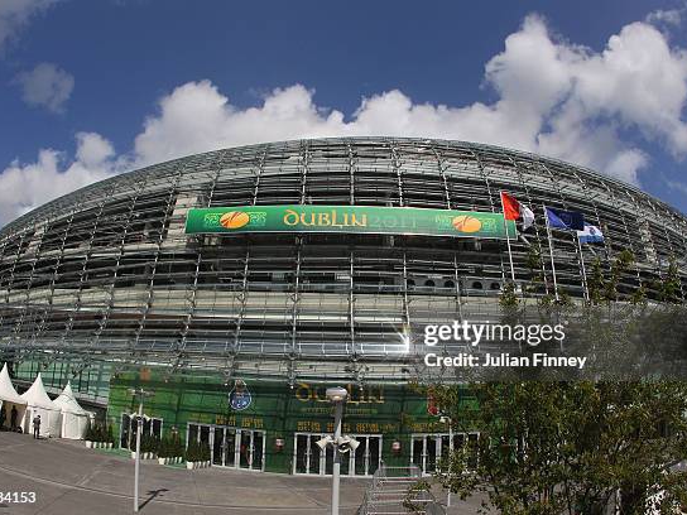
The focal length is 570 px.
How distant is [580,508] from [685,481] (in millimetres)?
1945

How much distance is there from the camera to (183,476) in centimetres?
2623

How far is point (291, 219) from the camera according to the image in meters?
33.3

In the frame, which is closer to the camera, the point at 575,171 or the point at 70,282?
the point at 70,282

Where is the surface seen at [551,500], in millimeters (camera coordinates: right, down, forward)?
(3555, 4159, 9697)

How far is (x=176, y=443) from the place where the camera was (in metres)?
29.6

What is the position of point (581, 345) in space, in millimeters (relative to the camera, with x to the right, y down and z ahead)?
(4383, 1615, 10436)

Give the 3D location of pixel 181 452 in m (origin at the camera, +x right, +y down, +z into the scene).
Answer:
(-8.42, 10.12, 29.26)

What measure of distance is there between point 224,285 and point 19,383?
20.0m

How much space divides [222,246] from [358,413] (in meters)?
13.6

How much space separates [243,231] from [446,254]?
12.5m

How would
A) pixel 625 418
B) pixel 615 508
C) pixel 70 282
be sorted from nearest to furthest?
pixel 625 418, pixel 615 508, pixel 70 282

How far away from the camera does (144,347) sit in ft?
104

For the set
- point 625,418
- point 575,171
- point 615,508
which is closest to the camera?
point 625,418

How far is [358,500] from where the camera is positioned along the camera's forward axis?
78.2 ft

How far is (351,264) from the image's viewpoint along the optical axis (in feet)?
110

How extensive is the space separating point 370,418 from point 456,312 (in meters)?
8.17

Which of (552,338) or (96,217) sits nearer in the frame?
(552,338)

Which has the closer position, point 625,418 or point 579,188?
point 625,418

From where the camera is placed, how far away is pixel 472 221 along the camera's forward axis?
110 feet

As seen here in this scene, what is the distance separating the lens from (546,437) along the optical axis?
9.67 m

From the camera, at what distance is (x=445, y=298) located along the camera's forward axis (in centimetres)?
3382

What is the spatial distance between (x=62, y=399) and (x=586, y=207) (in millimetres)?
36639
